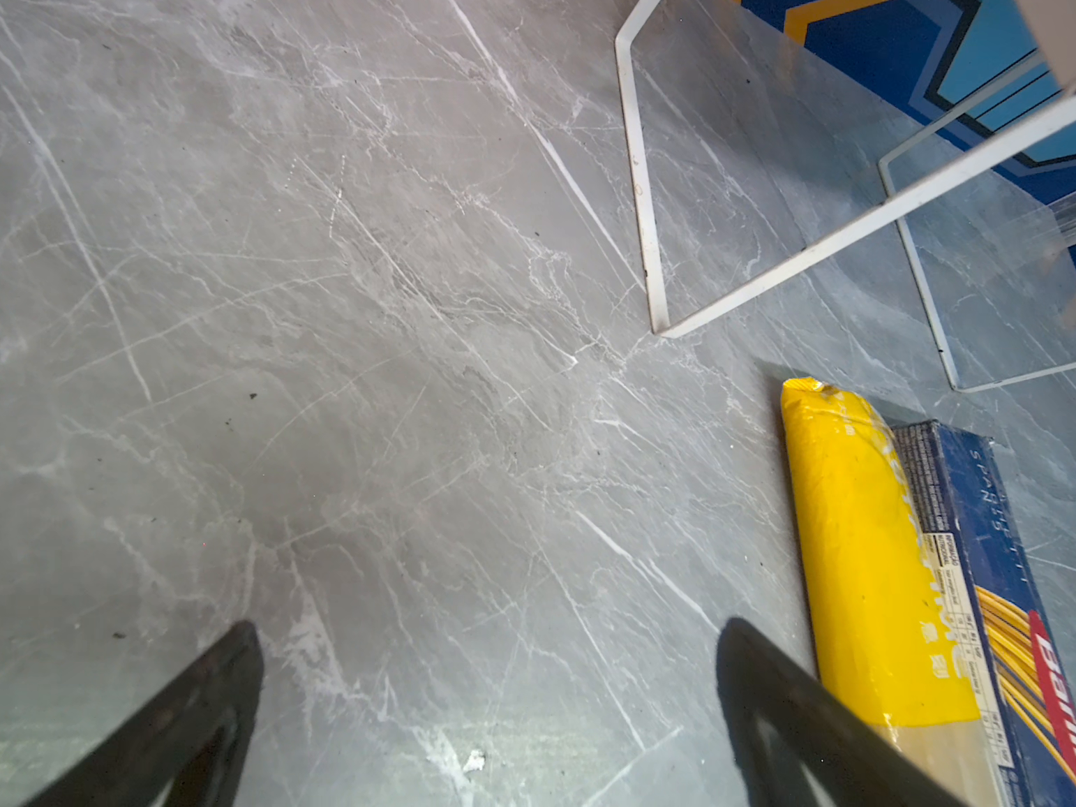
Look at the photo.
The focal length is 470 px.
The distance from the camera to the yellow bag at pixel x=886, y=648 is 21 centimetres.
